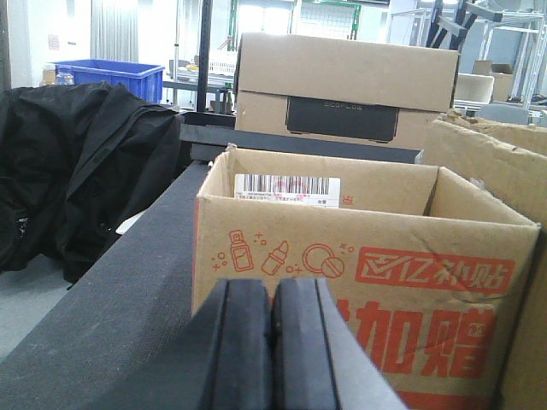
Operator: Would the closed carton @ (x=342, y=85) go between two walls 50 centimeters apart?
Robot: yes
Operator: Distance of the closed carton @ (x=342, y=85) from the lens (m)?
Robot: 0.894 meters
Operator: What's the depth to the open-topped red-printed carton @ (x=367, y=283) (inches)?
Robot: 9.7 inches
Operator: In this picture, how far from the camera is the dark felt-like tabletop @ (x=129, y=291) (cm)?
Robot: 42.1 centimeters
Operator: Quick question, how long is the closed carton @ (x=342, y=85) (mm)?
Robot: 459 millimeters
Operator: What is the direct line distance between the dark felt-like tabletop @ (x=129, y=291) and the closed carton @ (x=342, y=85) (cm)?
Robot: 64.4 centimeters
